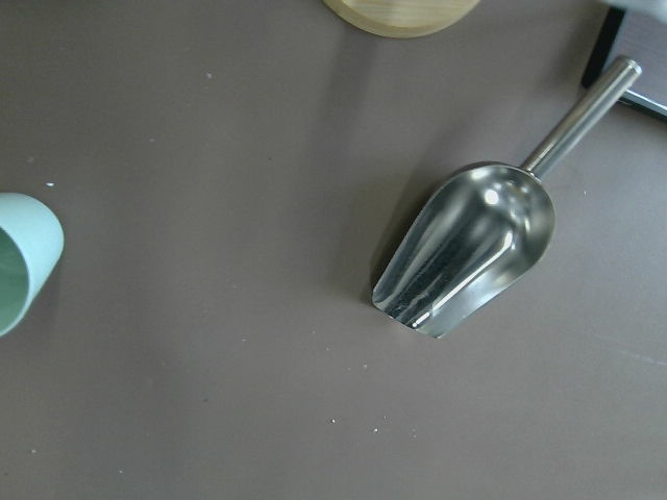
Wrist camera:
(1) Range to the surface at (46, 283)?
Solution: 12.9in
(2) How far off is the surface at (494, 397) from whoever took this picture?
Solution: 16.8in
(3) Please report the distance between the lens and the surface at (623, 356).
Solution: 17.4in
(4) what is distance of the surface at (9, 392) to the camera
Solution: 13.5in
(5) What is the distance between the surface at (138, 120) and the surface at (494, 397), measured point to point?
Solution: 14.3in
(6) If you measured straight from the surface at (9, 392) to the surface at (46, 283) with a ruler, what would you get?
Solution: 3.5in
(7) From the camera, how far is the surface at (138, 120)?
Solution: 12.3in
